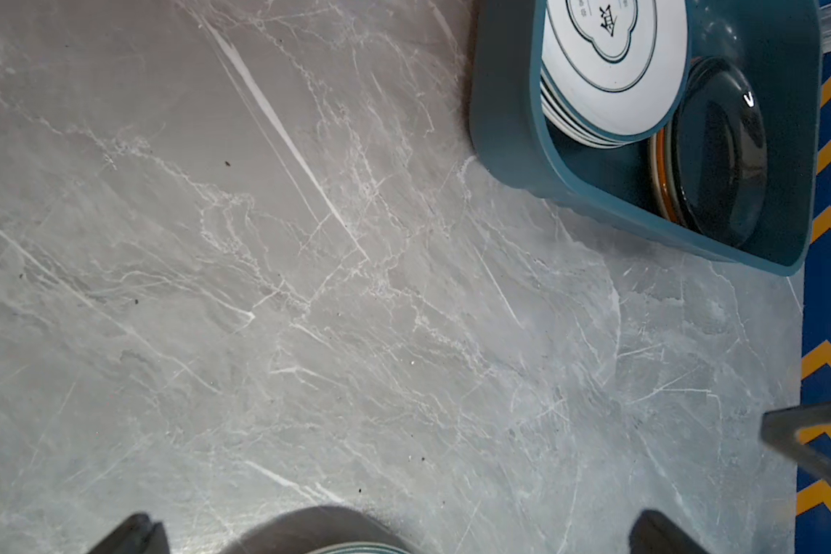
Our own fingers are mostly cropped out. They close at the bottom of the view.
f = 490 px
**Could you tell me how far to the left or right the dark teal plastic bin at <510, 62> is from the fingers? Give it in mm. Return JSON. Positive means right.**
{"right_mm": 63}

**So is the black plate at <717, 152> left of the fingers, or right of them? Return JSON.**
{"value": "right"}

**Estimate the sideways and vertical offset of the quatrefoil plate at <611, 0> from the gripper's line of sight. Give it in mm. Return JSON. Positive means right and up.**
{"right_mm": 157, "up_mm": 88}

**vertical offset of the dark teal plastic bin at <510, 62> from the tool axis in the gripper's own frame? Give it in mm. Return JSON. Positive means up.**
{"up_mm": 61}

